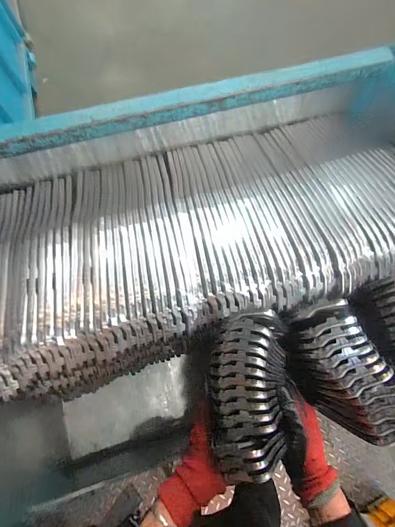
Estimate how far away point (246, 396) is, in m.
0.375
